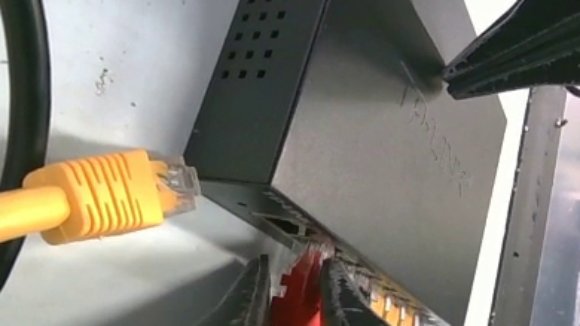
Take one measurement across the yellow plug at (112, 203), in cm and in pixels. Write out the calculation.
True size ≈ 1.3 cm
Opposite edges: (105, 154), (118, 234)
Size in pixels = √((118 - 105)² + (234 - 154)²) = 81 px
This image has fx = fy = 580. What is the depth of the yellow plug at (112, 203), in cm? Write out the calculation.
Distance from the camera = focal length · true size / size in pixels = 580 · 1.3 / 81 = 9.3 cm
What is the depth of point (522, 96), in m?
0.402
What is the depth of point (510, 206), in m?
0.406
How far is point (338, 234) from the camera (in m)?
0.142
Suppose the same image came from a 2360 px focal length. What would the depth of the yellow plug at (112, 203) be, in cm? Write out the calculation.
Distance from the camera = focal length · true size / size in pixels = 2360 · 1.3 / 81 = 37.9 cm
